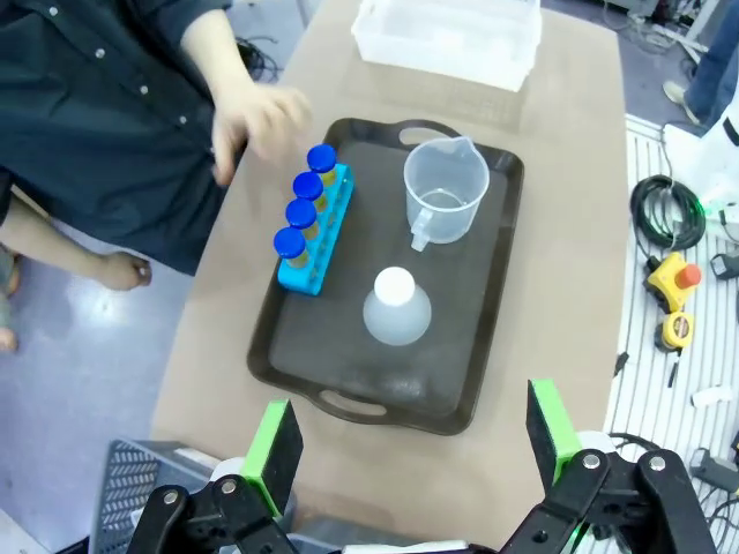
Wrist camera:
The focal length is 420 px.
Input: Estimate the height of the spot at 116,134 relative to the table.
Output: roughly 0.157 meters
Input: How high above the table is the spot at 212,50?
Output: roughly 0.171 meters
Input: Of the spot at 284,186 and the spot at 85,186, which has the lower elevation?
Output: the spot at 284,186
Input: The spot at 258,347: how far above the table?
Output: roughly 0.024 meters
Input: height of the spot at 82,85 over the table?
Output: roughly 0.238 meters
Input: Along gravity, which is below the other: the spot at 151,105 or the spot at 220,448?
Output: the spot at 220,448
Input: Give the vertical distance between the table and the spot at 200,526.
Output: roughly 0.425 meters
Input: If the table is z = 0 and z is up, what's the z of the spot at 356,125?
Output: roughly 0.021 meters
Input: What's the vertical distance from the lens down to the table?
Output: roughly 0.530 meters
